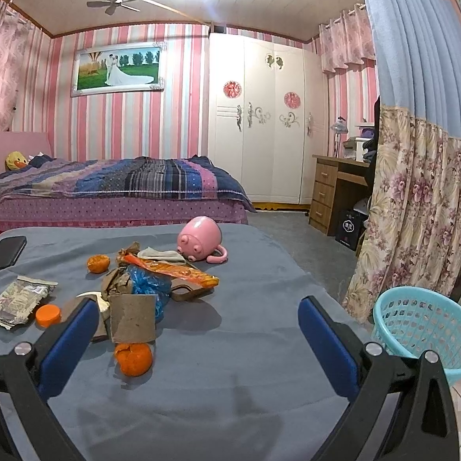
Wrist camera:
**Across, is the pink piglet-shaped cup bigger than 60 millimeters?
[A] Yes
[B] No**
A

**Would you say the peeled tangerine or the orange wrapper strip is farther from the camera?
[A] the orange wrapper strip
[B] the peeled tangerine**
A

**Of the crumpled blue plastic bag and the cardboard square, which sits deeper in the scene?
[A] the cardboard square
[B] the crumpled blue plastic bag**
B

